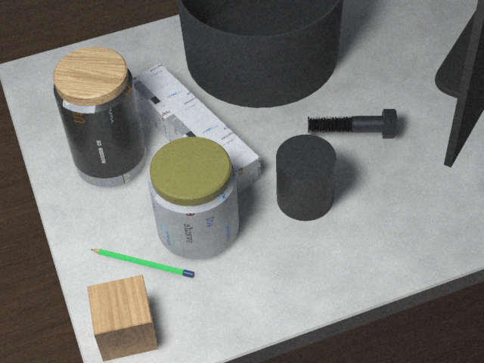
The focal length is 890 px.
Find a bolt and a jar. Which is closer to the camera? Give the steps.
Bolt: pixel (358, 124), depth: about 102.6 cm
Jar: pixel (193, 197), depth: about 86.4 cm
Compare the depths: 86.4 < 102.6
Closer: jar
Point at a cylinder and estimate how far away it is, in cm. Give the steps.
Pixel: (305, 177)
Edges: (306, 134), (306, 220)
Size in pixels = 220 - 134 = 86 px
Physical size: about 9.3 cm
Distance from the camera = focal length * physical size / size in pixels = 890 * 9.3 / 86 = 96.2 cm
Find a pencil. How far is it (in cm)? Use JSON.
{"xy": [144, 262], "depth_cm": 93.6}
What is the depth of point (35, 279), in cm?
181.6
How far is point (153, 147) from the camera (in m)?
1.047
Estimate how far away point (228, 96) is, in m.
1.077
